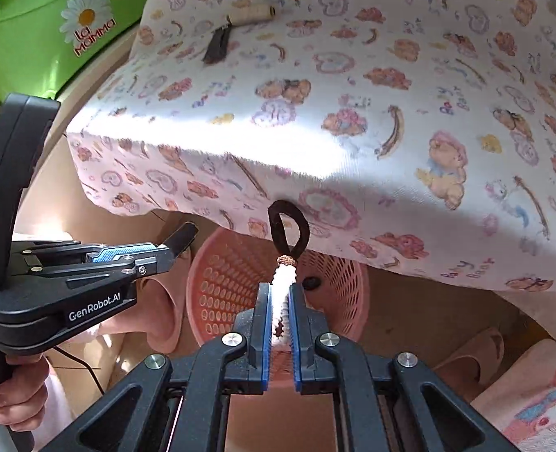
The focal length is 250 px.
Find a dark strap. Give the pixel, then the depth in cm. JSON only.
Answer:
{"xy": [216, 44], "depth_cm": 19.4}

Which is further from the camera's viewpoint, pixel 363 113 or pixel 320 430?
pixel 320 430

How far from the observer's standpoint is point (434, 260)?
0.12 m

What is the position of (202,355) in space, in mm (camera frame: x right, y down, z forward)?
(-22, 38, 65)

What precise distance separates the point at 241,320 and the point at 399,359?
0.198 ft

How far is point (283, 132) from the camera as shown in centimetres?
13.0

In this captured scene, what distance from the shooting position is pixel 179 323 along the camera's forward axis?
20.28 inches

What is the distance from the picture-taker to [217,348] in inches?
2.73

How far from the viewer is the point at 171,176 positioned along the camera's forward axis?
20.9cm

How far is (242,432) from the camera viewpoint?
0.40 m

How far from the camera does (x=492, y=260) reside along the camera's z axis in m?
0.10

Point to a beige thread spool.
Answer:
[253, 14]

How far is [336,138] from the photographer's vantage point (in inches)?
4.81

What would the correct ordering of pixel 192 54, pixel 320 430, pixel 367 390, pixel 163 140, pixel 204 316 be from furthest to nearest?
1. pixel 320 430
2. pixel 204 316
3. pixel 192 54
4. pixel 163 140
5. pixel 367 390

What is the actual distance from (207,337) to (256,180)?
0.26 metres

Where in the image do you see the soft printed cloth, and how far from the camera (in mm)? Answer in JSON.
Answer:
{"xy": [362, 71], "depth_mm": 145}

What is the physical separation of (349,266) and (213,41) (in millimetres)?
326

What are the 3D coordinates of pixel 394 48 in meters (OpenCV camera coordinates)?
(0.097, -0.148, 0.155)

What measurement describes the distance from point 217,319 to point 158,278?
0.715ft

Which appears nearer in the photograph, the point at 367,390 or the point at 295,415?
the point at 367,390
